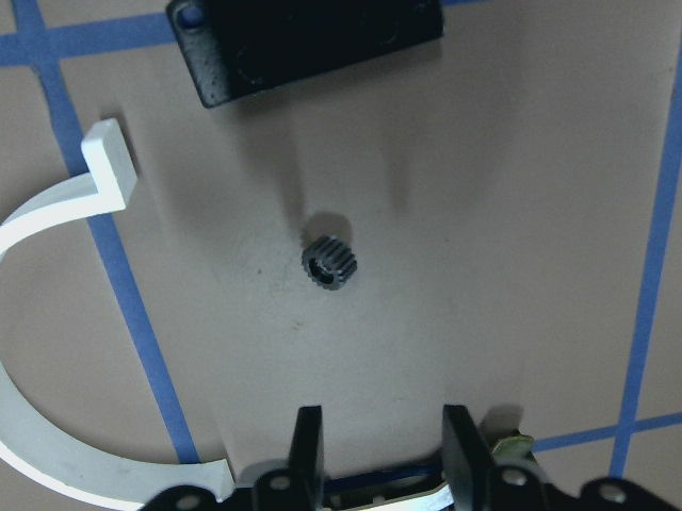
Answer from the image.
Prompt: Give me the side offset to the white strip at x=53, y=218, measured from the fingertips. Answer in m. Round it. Return JSON. Count right as positive.
Response: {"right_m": -0.11}

Prompt: can u tell if the black plate at x=310, y=43 is left or right of gripper
Return JSON.
Response: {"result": "left"}

Prompt: What is the up/down distance the TCP must travel in the tool frame to align with the black plate at x=310, y=43 (m)? Round it. Return JSON. Count down as positive.
Response: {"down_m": -0.13}

Prompt: What's the distance from my viewpoint to the black plate at x=310, y=43 (m)? Round it. Return JSON.
Response: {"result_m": 0.17}

